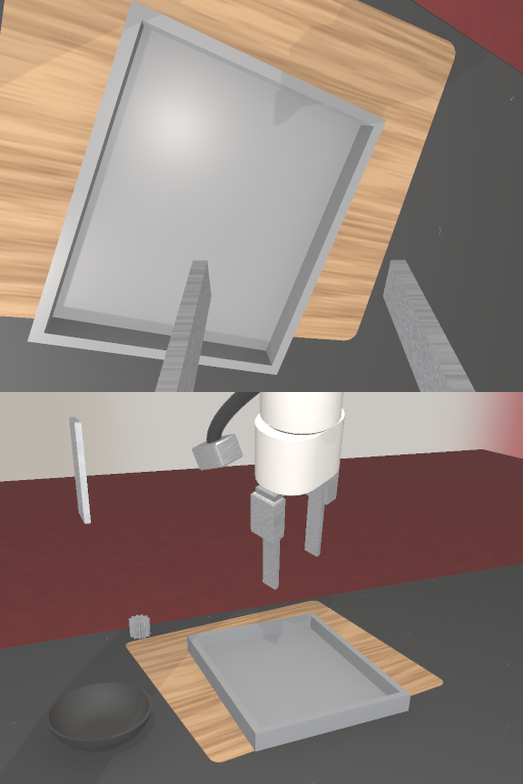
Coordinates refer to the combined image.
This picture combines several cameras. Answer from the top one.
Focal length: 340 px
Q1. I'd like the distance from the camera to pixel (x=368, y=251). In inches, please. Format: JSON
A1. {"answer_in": 10.8}

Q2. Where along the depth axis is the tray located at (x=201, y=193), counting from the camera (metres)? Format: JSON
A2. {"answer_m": 0.223}

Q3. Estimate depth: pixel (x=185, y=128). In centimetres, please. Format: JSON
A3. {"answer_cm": 20.9}

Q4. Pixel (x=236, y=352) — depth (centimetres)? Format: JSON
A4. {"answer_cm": 25.3}

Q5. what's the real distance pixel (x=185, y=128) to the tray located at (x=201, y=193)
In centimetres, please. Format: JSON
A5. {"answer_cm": 4.2}

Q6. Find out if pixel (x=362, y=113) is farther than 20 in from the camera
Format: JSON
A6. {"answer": false}

